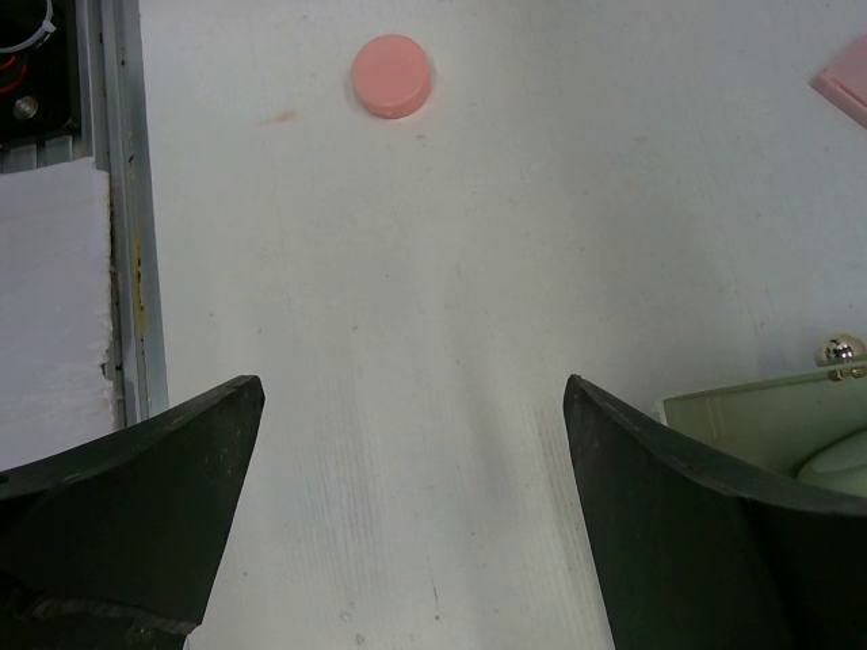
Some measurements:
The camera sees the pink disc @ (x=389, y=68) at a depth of 37.1 cm.
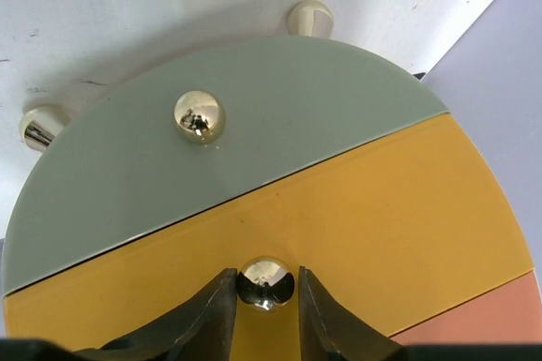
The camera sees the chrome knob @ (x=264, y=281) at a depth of 13.4 cm.
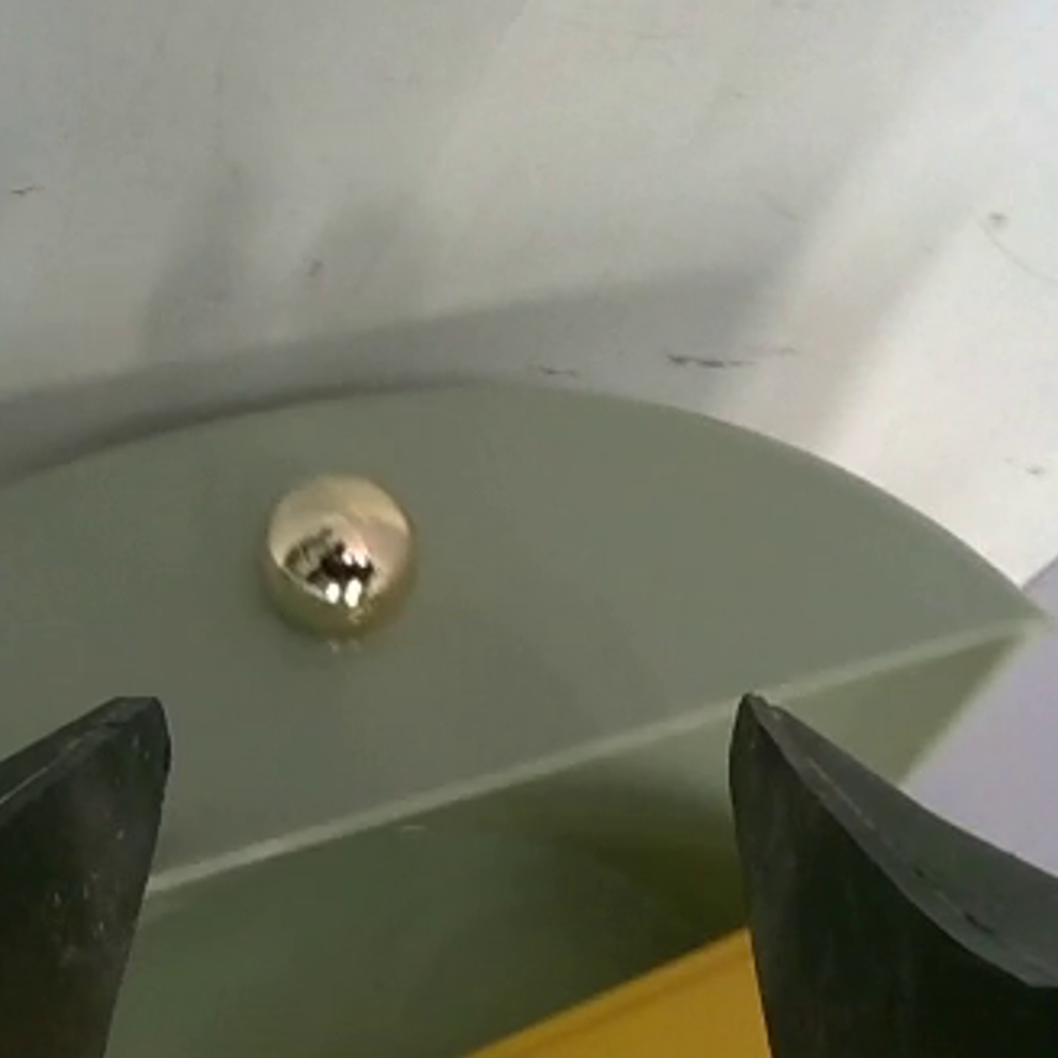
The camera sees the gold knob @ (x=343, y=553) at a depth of 17.4 cm.
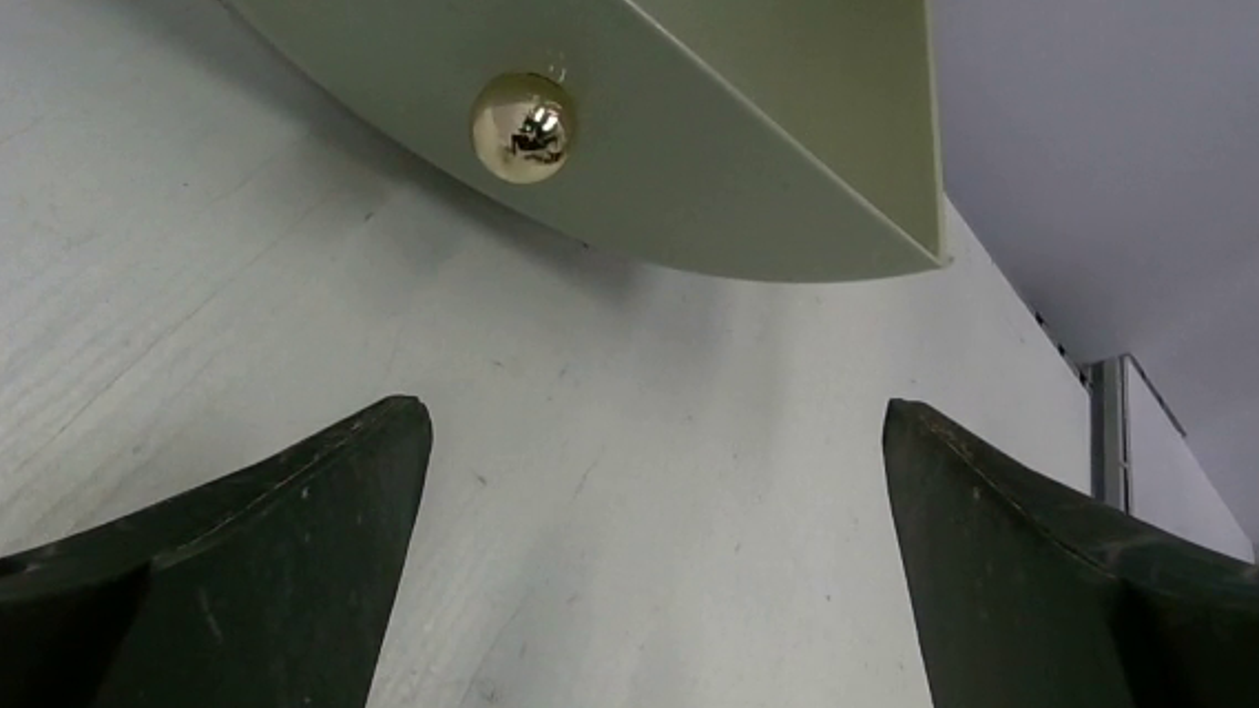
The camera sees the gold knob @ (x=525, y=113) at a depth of 17.3 cm.
